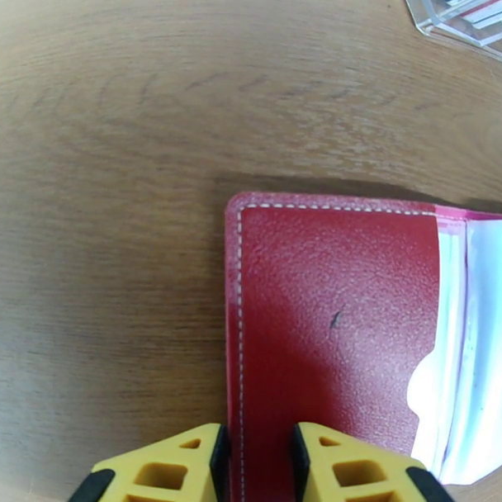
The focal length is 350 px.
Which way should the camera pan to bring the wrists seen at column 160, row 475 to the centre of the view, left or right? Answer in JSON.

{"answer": "left"}

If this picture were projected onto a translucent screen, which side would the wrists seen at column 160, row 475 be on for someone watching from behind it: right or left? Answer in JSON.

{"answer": "right"}

